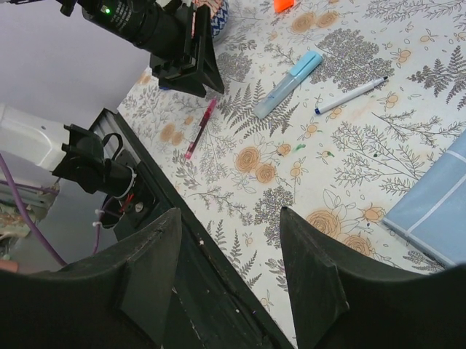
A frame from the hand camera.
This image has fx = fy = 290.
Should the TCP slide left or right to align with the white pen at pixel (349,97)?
The answer is right.

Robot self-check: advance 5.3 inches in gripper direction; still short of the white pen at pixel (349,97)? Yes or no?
Yes

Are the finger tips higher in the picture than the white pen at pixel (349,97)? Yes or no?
No.

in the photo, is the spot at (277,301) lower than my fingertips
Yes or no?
Yes.

